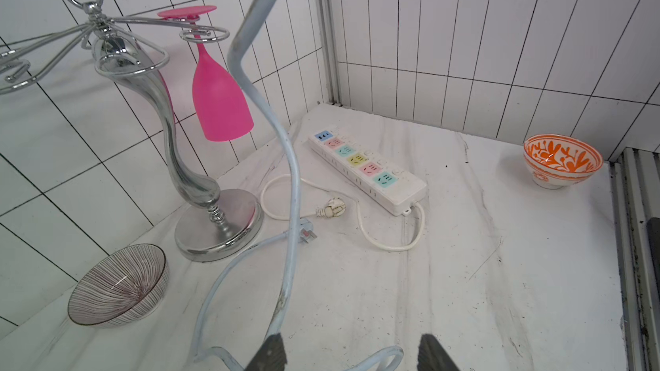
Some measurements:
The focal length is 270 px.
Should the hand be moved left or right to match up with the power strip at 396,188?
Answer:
right
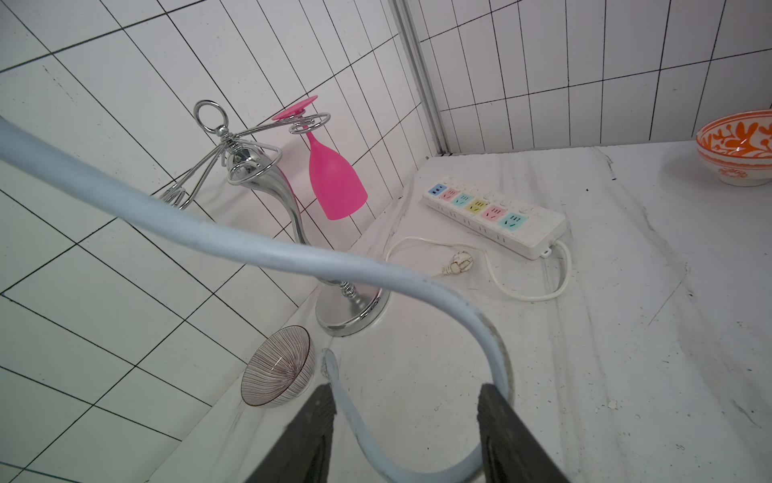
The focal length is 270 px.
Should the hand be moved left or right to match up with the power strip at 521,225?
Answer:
right
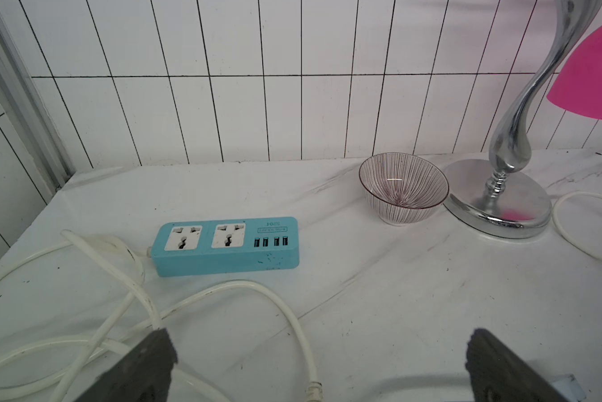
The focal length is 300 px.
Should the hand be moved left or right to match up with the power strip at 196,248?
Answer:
left
